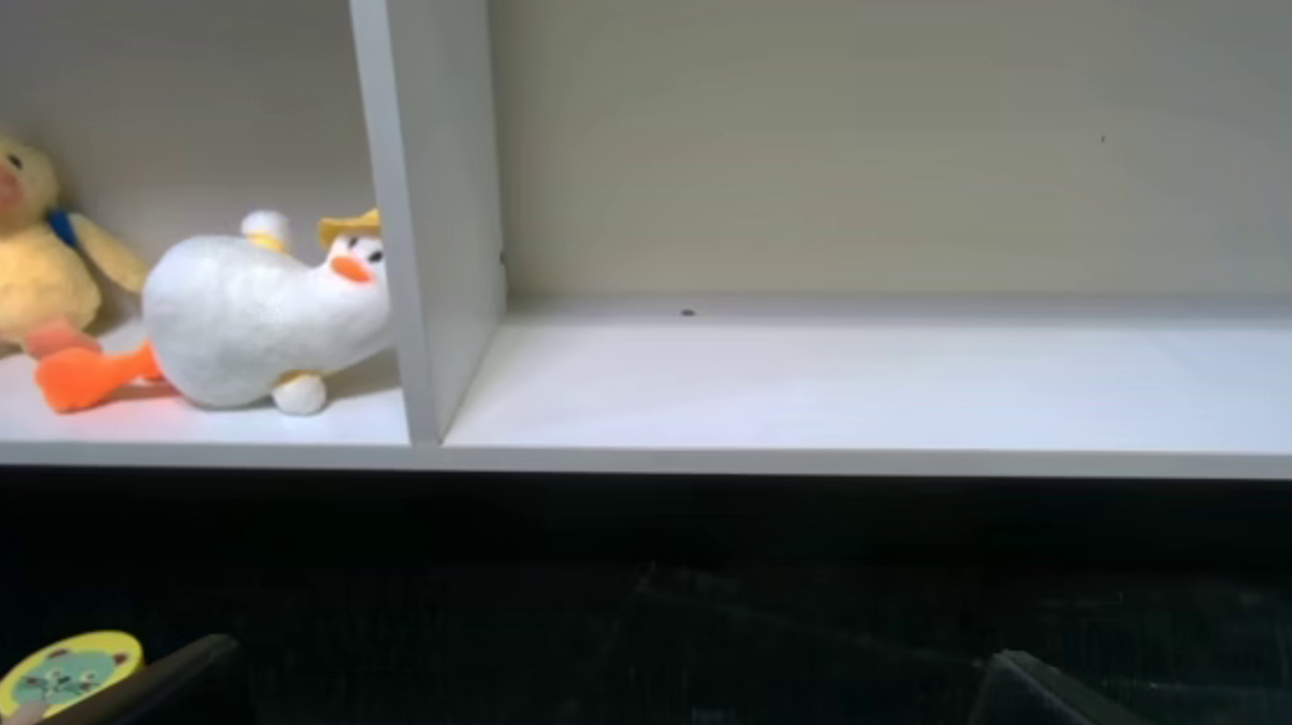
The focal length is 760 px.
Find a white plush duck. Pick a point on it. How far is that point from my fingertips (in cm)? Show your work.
Where the fingertips would meet: at (616, 657), depth ≈ 9.9 cm
White plush duck: at (259, 321), depth ≈ 32.8 cm
Ahead = object depth - fingertip depth = 32.8 - 9.9 = 22.9 cm
Right of the fingertips ≈ -15.4 cm
Down from the fingertips ≈ -7.4 cm
Straight-line distance = sqrt(ahead^2 + right^2 + down^2) = sqrt(22.9^2 + (-15.4)^2 + (-7.4)^2) = 28.6 cm
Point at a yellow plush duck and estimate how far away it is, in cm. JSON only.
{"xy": [26, 298], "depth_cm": 39.3}
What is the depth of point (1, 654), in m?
0.334
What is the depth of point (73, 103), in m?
0.413
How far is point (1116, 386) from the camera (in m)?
0.359
